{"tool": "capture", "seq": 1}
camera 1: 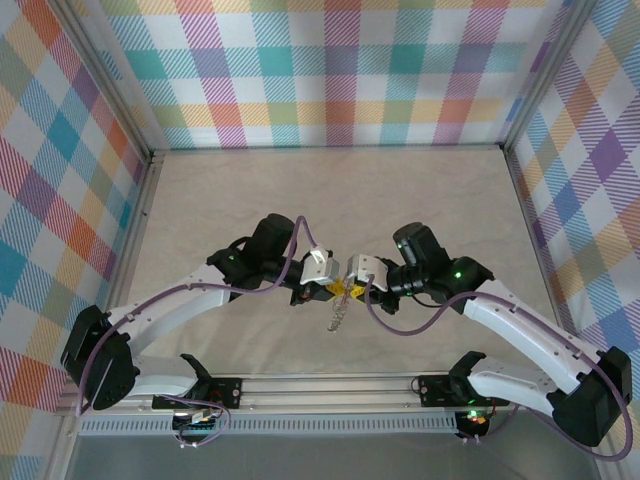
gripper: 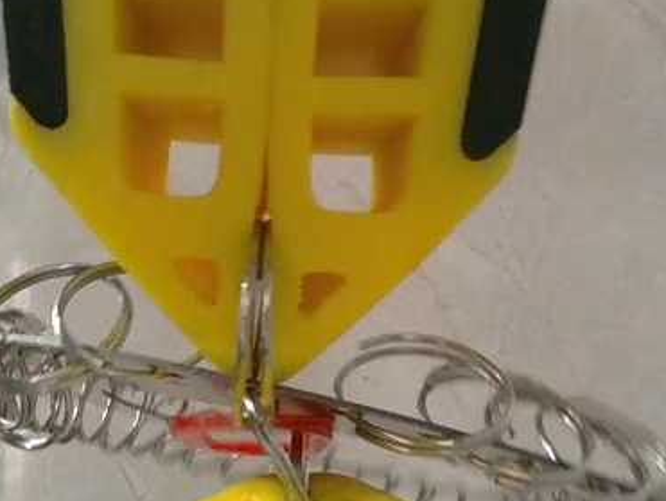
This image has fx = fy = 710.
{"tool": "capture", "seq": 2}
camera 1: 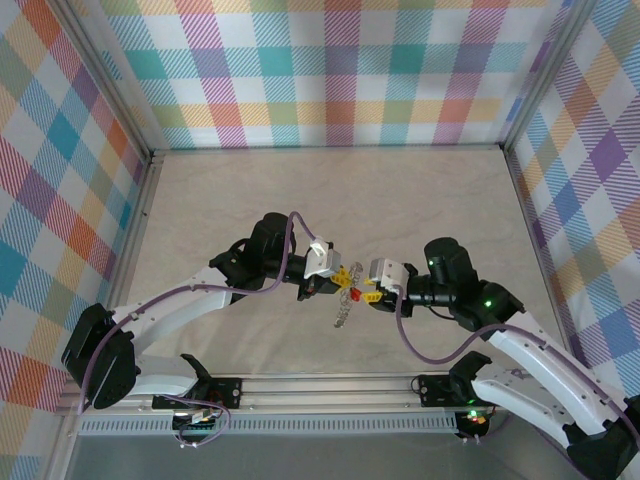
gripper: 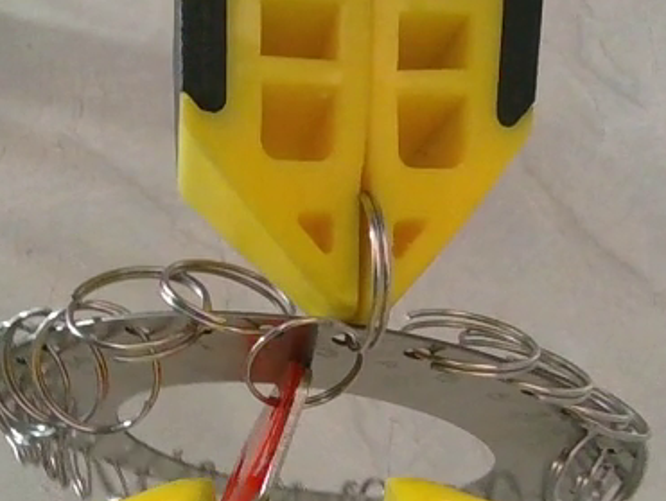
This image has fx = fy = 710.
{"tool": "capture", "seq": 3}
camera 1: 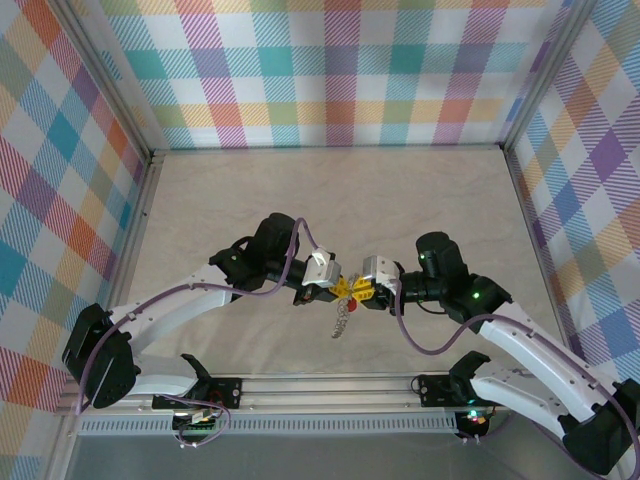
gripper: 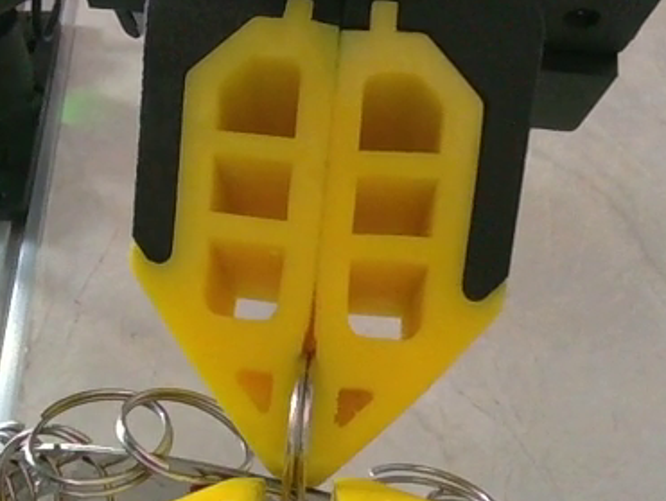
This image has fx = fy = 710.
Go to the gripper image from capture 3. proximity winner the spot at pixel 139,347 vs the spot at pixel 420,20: The spot at pixel 420,20.
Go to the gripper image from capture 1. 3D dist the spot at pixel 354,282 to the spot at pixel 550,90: 32.0 cm.
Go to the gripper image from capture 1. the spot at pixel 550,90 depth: 36.5 cm.
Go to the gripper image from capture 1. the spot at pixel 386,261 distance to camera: 7.5 cm.
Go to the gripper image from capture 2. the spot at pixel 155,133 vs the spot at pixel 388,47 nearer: The spot at pixel 388,47.
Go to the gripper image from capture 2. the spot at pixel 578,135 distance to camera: 47.8 cm.
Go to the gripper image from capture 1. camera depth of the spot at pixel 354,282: 7.6 cm.
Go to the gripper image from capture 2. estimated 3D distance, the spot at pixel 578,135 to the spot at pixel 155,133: 27.6 cm.
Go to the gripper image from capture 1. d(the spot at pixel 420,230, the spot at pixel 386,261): 0.5 cm.
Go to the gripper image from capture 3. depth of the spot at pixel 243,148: 9.3 cm.
